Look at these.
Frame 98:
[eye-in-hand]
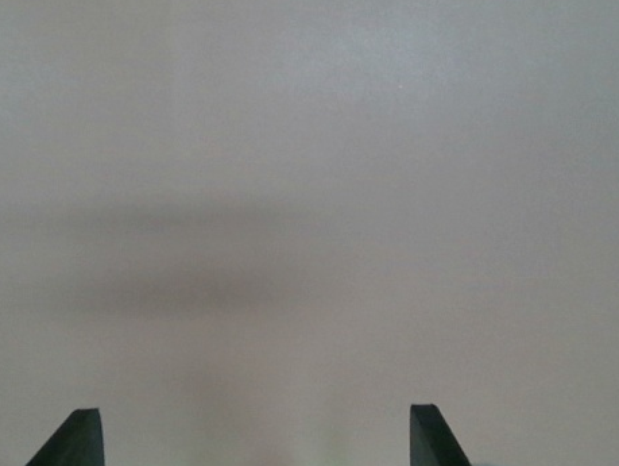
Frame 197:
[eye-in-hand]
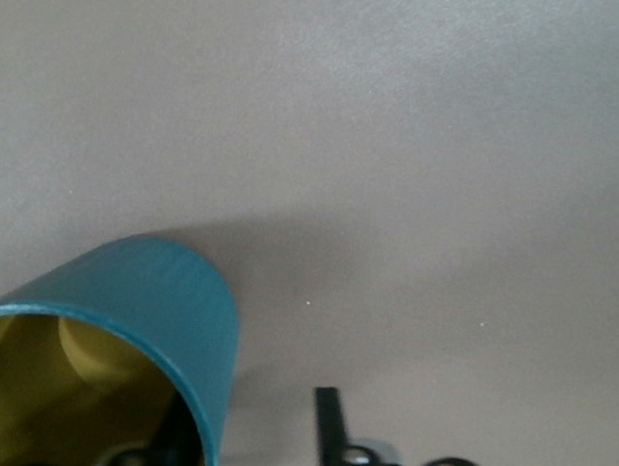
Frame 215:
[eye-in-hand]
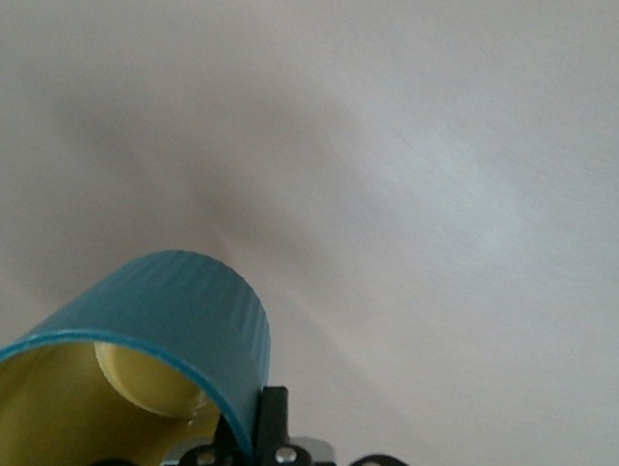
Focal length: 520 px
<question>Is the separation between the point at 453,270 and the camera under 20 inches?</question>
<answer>Yes</answer>
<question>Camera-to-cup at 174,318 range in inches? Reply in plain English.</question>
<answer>The cup at 174,318 sits about 5.4 inches away.</answer>
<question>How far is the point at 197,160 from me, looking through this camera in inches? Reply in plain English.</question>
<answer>Roughly 9.7 inches from the viewpoint.</answer>
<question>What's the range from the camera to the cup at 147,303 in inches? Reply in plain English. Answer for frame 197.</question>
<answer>That's 5.4 inches.</answer>
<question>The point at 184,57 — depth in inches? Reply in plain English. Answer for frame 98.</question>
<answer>I'd estimate 23.7 inches.</answer>
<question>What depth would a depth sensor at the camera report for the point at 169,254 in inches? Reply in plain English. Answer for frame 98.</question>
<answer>Approximately 25.9 inches.</answer>
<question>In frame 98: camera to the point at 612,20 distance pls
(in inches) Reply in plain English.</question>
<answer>Close to 23.7 inches.</answer>
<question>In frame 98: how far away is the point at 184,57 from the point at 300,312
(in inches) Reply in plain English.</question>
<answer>Roughly 13.6 inches.</answer>
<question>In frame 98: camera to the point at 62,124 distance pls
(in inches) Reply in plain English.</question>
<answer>It's about 24.3 inches away.</answer>
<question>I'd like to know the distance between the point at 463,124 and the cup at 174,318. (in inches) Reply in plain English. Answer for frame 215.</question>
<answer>About 6.5 inches apart.</answer>
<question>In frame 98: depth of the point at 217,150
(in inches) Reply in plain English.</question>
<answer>About 24.7 inches.</answer>
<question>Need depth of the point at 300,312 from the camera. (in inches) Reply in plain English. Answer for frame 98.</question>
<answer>26.7 inches or so.</answer>
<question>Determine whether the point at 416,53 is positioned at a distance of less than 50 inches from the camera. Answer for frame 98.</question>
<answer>Yes</answer>
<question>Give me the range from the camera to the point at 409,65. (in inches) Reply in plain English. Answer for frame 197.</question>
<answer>Its depth is about 7.8 inches.</answer>
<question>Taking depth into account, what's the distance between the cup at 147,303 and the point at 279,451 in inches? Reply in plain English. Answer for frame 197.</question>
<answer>Around 4.6 inches.</answer>
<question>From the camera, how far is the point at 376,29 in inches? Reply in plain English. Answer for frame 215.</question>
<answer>Depth: 9.2 inches.</answer>
